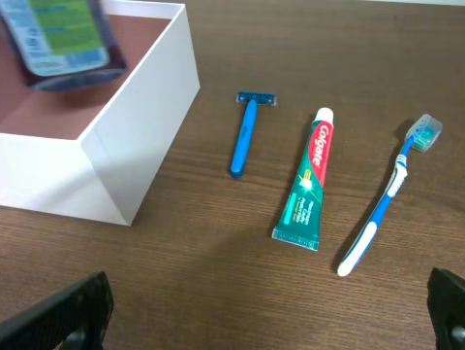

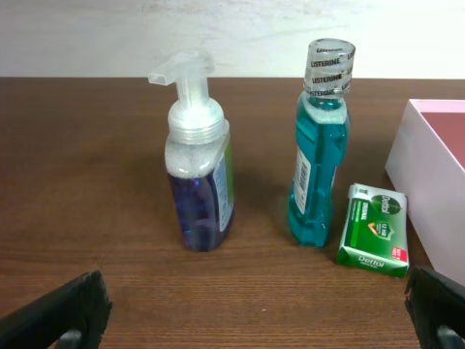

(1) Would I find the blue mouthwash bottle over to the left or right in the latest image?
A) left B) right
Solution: B) right
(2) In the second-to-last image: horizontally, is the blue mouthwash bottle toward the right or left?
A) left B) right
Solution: A) left
